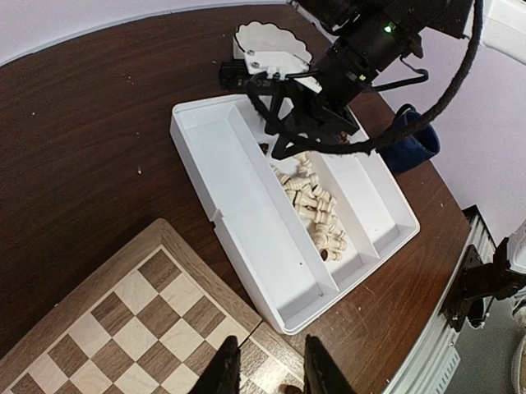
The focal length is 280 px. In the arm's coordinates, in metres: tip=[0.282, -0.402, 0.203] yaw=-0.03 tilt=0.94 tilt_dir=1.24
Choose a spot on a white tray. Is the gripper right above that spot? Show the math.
White tray: at (291, 285)
Where the gripper would land: (205, 334)
Offset right in the image ≈ 0.097 m
Offset up in the image ≈ 0.058 m
Image right, in the arm's axes = (cos(yaw), sin(yaw)) = (cos(-0.03), sin(-0.03)) = (1.000, -0.030)
Image up, in the arm's axes = (-sin(yaw), cos(yaw)) = (0.030, 1.000)
Move = offset right * image right + offset up * image up = 0.097 * (1.000, -0.030) + 0.058 * (0.030, 1.000) = (0.099, 0.055) m
New position = tip + move = (0.282, -0.402) + (0.099, 0.055) = (0.381, -0.347) m
Distance to move = sqrt(0.099^2 + 0.055^2) = 0.113 m
Lined up (within 0.02 m)? 0.113 >= 0.02, so no
